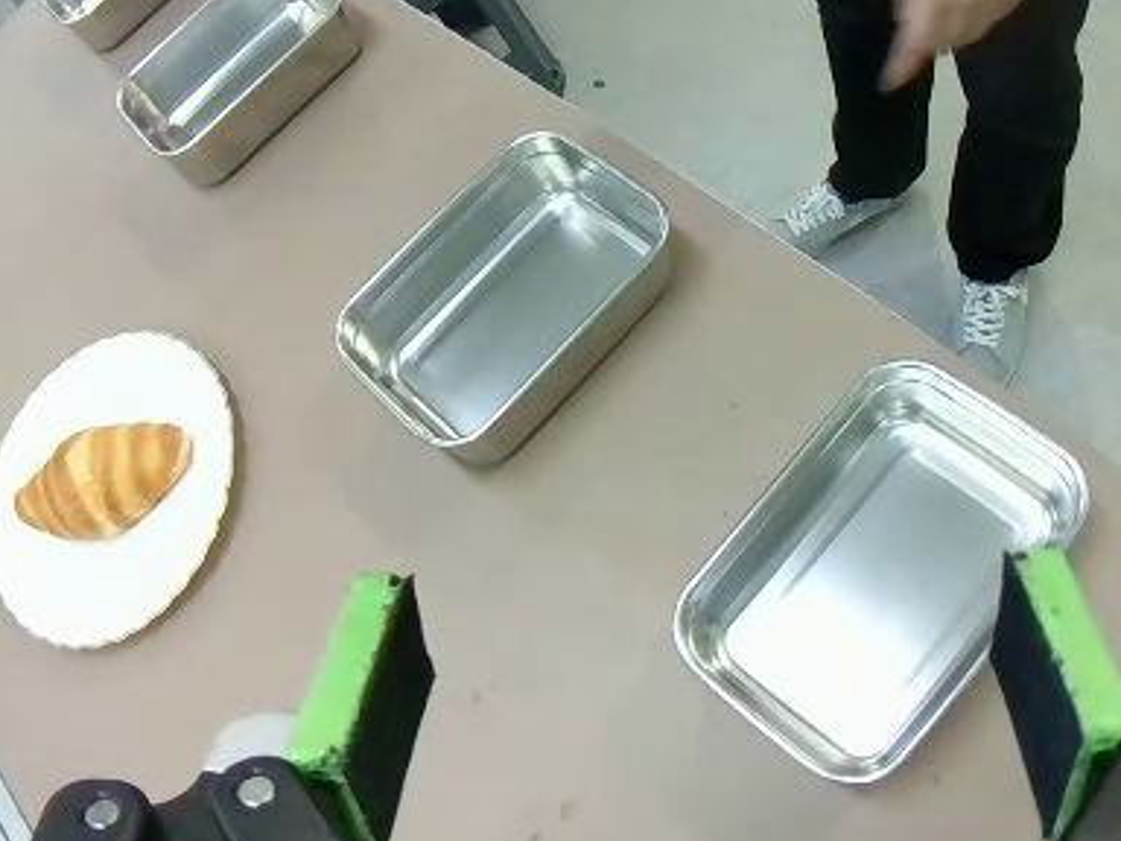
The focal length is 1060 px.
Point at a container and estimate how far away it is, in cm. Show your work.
Position in the image: (839, 614)
Edge pixels: (753, 723), (1009, 416)
Span in pixels = sqrt((1009 - 753)**2 + (723 - 416)**2) = 400 px
Physical span ~ 19.0 cm
Distance = focal length * physical span / span in pixels = 1060 * 19.0 / 400 = 50.4 cm
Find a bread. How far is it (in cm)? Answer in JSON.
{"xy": [106, 480], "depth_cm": 59.5}
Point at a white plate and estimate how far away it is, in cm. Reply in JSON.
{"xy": [74, 591], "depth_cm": 59.6}
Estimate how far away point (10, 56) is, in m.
0.917
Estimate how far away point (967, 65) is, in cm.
110.9
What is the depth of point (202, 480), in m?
0.611
